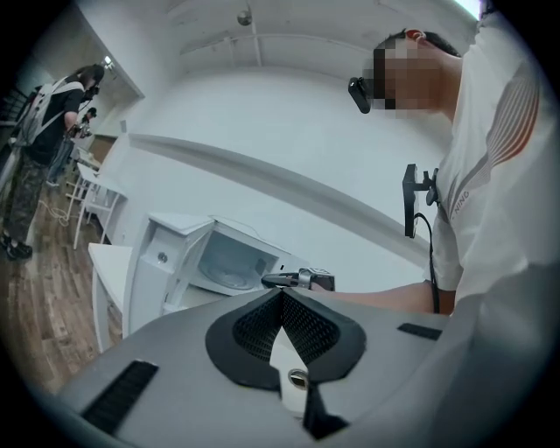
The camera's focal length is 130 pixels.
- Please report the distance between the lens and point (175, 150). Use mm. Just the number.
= 1110
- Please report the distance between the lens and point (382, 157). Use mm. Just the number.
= 802
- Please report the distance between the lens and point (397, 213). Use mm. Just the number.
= 727
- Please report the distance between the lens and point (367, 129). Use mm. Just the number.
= 856
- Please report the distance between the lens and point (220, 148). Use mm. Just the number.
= 871
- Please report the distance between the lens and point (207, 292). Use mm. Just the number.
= 417
